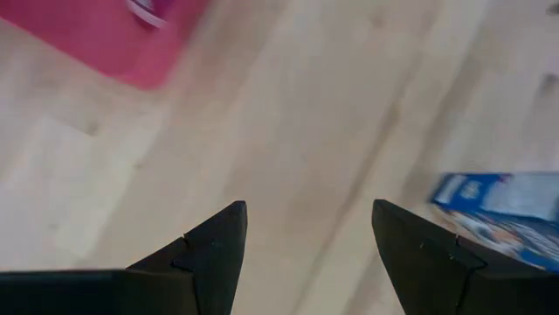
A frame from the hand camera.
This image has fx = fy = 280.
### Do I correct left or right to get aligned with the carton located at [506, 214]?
Right

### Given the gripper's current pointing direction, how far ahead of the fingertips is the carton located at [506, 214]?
About 83 millimetres

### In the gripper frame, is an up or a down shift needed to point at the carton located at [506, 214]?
Down

